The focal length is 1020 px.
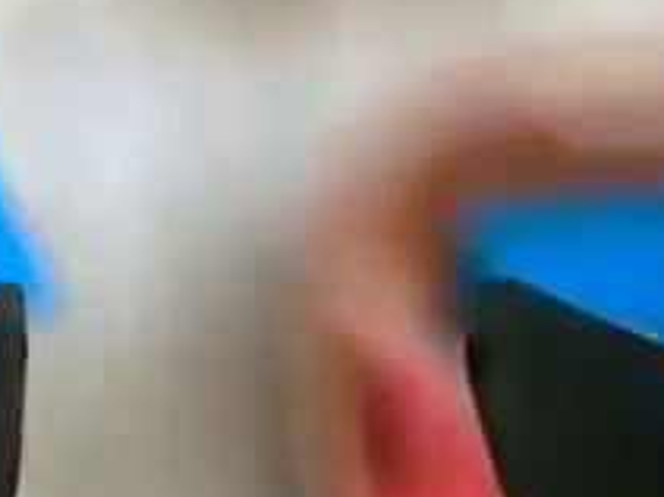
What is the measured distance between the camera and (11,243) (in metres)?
0.22

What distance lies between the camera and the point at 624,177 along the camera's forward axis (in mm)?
232

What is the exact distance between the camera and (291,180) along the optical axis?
241mm

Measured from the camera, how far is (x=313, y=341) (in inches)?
9.43

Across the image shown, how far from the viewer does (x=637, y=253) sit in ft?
0.76

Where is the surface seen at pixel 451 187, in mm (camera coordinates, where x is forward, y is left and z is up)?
(228, -25, 14)

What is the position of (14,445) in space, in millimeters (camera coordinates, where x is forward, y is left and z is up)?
(97, 31, -19)

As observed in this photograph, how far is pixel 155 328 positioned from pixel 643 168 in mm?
112

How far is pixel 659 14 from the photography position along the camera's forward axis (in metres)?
0.27

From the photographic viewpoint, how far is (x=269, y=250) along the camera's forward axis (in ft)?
0.78

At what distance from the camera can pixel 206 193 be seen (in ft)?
0.77

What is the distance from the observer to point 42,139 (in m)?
0.23

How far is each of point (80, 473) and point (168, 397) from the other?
26 millimetres

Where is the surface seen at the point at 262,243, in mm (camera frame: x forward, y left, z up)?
(238, 17, 1)

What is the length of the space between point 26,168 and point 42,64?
0.98 inches

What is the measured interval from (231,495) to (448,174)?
3.38 inches
